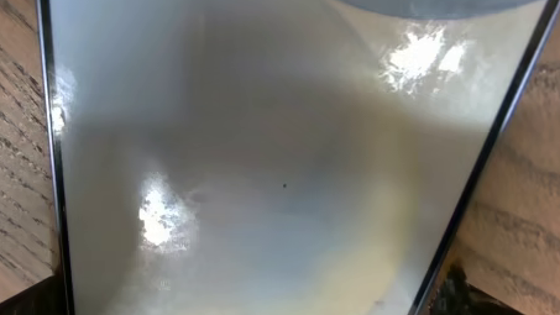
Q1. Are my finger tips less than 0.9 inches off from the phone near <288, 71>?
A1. No

